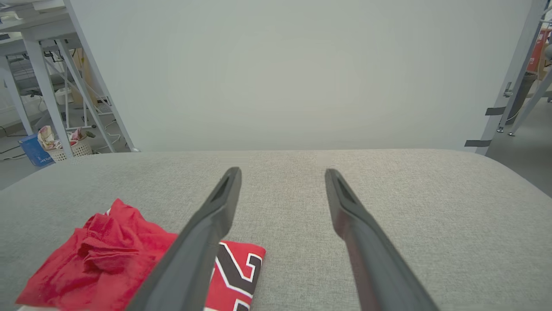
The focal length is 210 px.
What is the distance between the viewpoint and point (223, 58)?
1.940 feet

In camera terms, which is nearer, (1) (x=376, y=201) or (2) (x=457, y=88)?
(1) (x=376, y=201)

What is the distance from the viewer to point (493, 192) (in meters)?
0.297

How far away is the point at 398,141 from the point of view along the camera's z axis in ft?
2.004

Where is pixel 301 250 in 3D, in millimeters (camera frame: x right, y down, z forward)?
(30, 108, 237)

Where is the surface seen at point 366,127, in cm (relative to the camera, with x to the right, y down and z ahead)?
(26.5, -7.8, 60.9)

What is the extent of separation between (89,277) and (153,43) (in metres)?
0.627

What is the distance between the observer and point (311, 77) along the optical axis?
569 millimetres

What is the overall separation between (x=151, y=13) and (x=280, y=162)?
55.1 centimetres

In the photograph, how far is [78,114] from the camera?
2.276 m

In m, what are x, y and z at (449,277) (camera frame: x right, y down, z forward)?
(0.170, 0.120, 0.198)

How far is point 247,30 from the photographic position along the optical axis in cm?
53.9

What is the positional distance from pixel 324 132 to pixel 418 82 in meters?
0.268

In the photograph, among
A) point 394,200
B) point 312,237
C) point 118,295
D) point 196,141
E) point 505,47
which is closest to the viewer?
point 118,295

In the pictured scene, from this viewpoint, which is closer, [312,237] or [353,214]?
[353,214]

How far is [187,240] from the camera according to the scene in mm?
68

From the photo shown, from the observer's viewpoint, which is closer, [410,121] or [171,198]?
[171,198]

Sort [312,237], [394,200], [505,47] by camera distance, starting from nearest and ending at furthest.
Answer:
[312,237], [394,200], [505,47]

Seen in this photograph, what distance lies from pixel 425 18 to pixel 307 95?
0.312 meters

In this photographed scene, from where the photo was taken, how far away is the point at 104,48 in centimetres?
65.1

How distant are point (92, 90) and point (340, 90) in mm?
3034

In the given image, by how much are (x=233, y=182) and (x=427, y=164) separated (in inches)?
15.99

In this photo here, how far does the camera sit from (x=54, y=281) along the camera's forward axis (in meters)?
0.188
